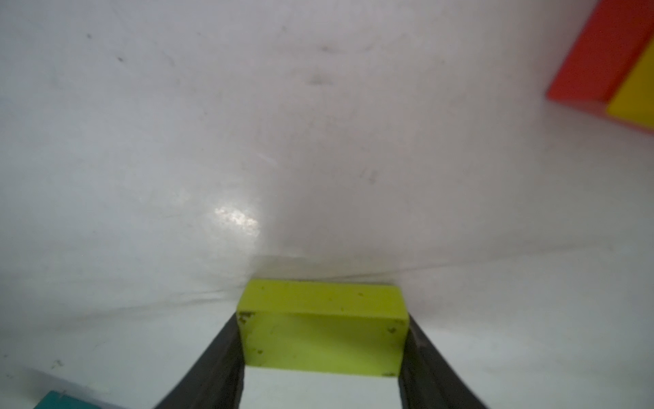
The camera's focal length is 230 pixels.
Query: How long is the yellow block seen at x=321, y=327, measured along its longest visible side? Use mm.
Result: 60
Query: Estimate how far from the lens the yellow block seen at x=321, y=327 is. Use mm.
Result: 81
